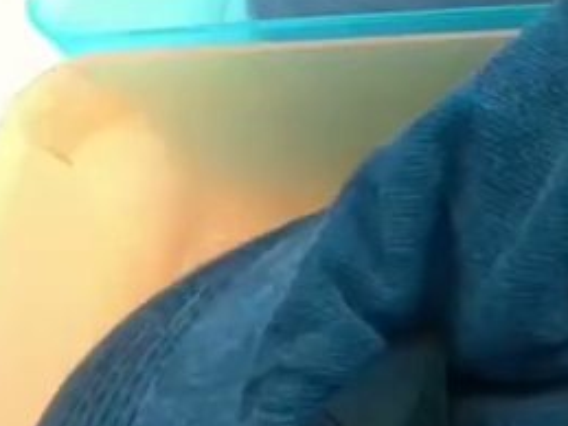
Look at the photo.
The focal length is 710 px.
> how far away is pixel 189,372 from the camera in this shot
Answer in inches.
4.4 inches
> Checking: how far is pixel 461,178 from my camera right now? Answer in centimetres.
8.6 centimetres
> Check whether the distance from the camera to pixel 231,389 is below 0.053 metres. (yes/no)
no
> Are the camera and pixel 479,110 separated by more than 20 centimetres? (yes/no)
no
